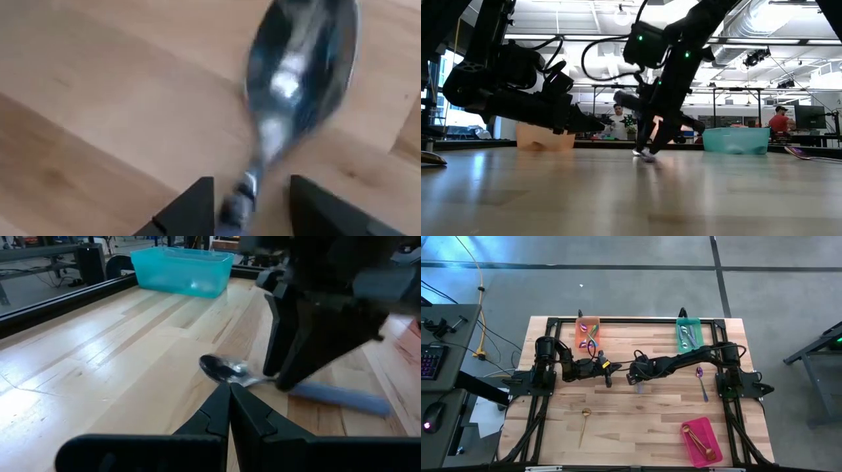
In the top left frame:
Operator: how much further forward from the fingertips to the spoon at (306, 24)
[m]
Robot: Approximately 0.015 m.
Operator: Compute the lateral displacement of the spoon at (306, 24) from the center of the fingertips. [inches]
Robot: Right 0.6 in.
